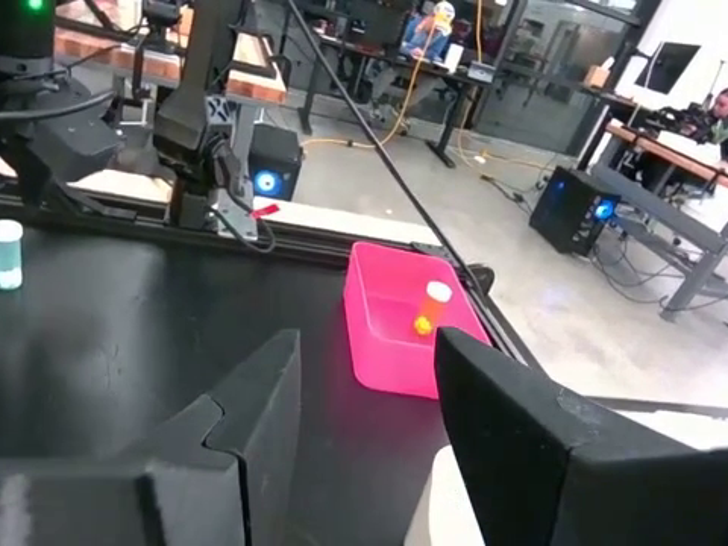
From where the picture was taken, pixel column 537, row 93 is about 454 cm away.
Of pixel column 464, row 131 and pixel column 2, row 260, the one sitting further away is pixel column 464, row 131.
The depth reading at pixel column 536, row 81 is 449 cm.
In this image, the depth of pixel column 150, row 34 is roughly 141 cm.
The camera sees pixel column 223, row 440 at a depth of 6 cm.
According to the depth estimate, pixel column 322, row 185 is 316 cm from the camera.
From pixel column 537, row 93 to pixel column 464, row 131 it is 71 cm.
